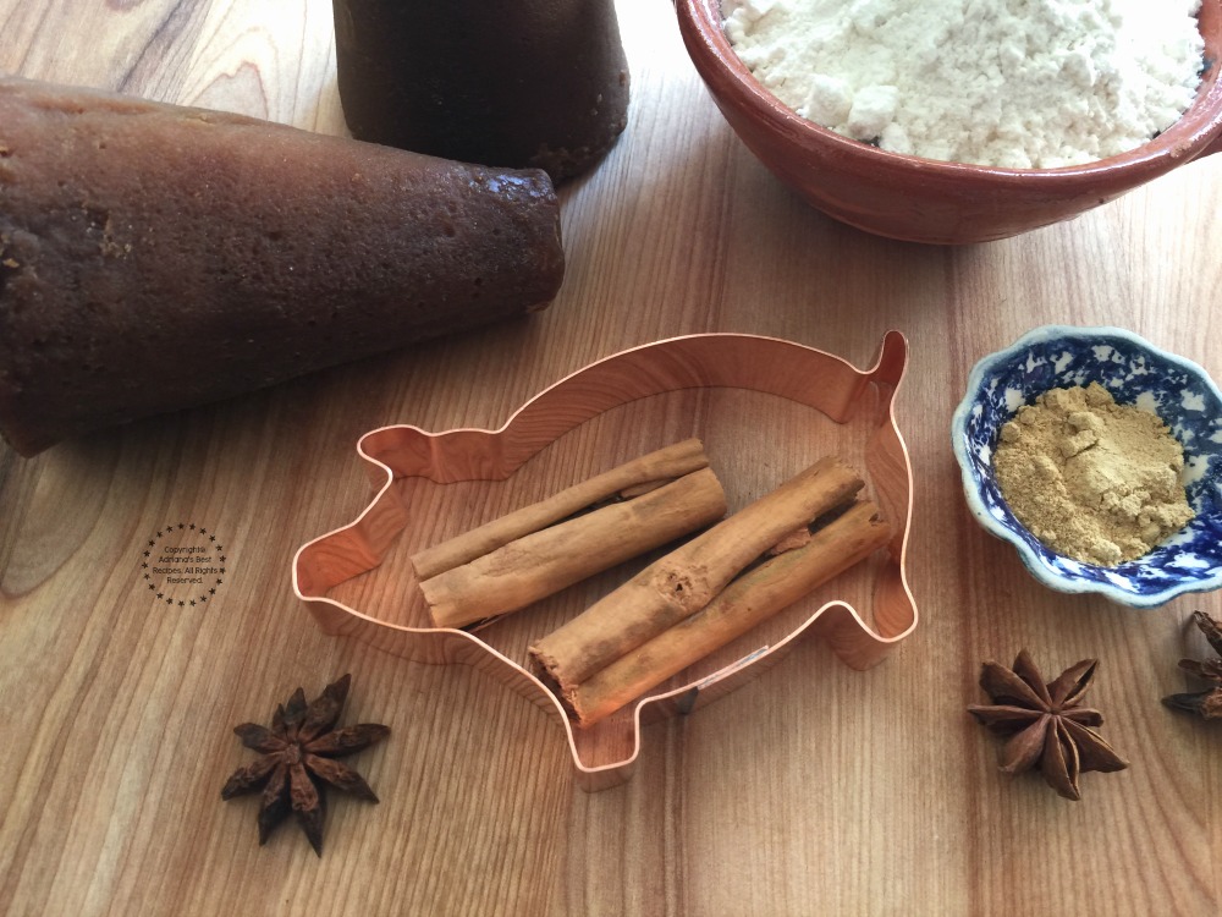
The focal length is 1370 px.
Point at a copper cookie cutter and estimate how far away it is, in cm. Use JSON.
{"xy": [576, 410], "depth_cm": 25.9}
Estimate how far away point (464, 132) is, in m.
0.272
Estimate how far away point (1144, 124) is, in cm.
24.5
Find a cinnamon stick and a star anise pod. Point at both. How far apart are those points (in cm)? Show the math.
Cinnamon stick: pixel (688, 575), depth ≈ 23.9 cm
Star anise pod: pixel (303, 761), depth ≈ 22.7 cm
Offset across the image ≈ 7.1 cm
Depth offset = 23.9 − 22.7 = 1.2 cm
Total distance = √(offset across the image² + depth offset²) = √(7.1² + 1.2²) = 7.2 cm
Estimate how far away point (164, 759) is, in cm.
23.3
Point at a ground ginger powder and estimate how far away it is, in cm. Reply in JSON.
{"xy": [1091, 476], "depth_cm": 24.2}
